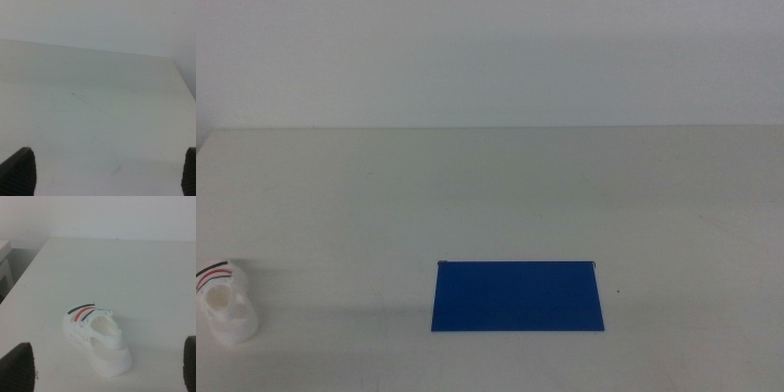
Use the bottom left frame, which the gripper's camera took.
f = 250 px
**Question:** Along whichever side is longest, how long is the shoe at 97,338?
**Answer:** 10.5 cm

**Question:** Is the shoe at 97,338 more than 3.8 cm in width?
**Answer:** yep

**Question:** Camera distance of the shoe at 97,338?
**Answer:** 28.3 cm

